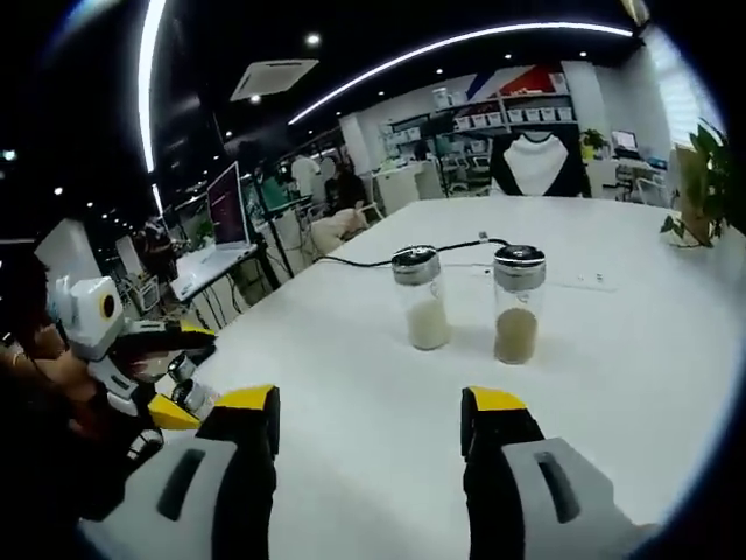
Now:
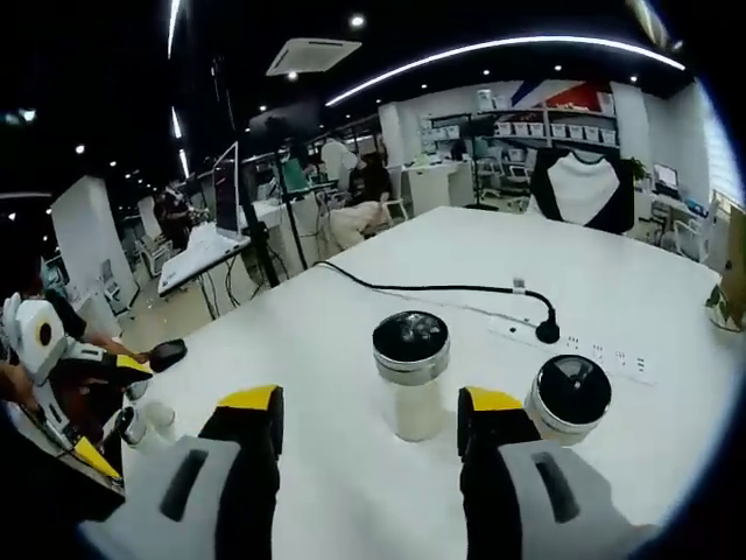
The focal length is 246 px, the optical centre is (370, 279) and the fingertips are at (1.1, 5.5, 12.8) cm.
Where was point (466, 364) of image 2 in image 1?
[457, 304]
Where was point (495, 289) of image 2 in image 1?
[466, 244]
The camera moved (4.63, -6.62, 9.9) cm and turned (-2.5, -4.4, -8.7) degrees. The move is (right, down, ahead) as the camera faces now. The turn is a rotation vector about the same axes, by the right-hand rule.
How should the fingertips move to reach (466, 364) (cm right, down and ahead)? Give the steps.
In image 1: (457, 304)
Lens distortion: too large to triangulate
Estimated depth ≈ 27.2 cm
Right of the camera ≈ 11.8 cm
Down from the camera ≈ 10.5 cm
From the fingertips = (right, down, depth) - fingertips = (11.8, 10.5, 27.2) - (1.1, 5.5, 12.8) = (10.7, 5.0, 14.4) cm
Between the fingers? no
